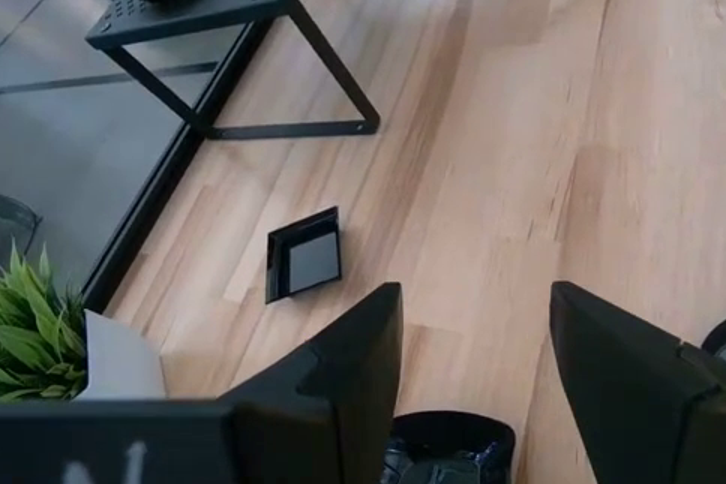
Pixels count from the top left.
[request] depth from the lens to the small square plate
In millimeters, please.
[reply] Depth: 362 mm.
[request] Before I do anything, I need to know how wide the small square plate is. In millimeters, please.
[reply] Just about 57 mm.
